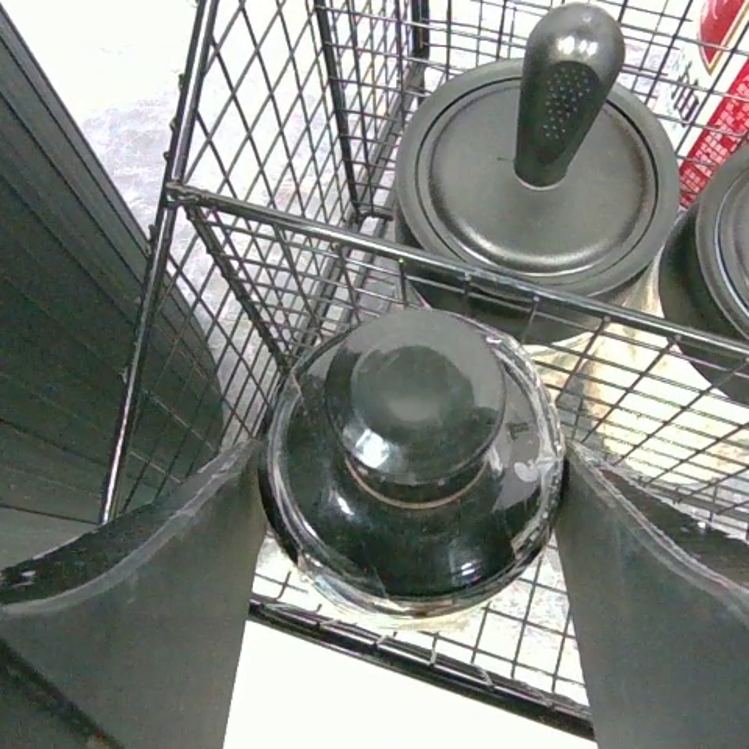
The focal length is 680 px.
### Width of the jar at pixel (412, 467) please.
2.1 inches

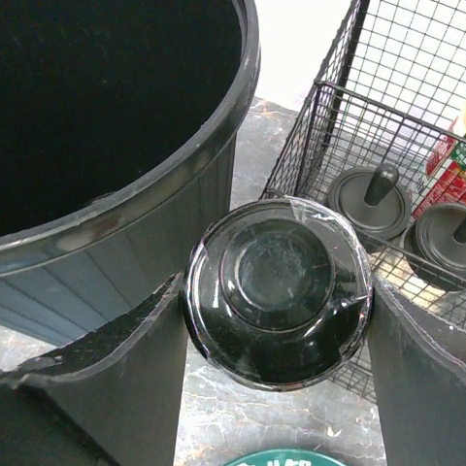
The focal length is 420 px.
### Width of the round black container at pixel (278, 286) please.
2.1 inches

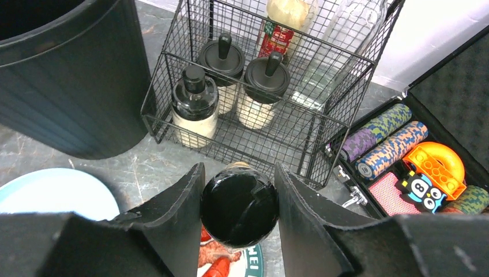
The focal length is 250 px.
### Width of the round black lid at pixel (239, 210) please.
1.6 inches

